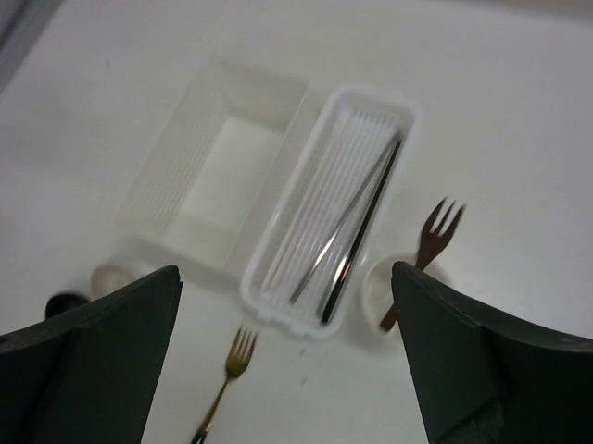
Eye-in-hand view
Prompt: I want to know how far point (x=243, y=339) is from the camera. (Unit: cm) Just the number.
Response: 38.0

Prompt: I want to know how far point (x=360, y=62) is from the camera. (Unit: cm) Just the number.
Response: 46.5

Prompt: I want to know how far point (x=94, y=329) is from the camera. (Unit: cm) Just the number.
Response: 8.6

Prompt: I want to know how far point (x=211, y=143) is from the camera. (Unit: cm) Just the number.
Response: 44.1

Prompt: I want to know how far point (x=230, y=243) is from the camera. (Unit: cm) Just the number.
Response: 41.1

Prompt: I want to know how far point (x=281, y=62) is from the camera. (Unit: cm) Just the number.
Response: 47.7

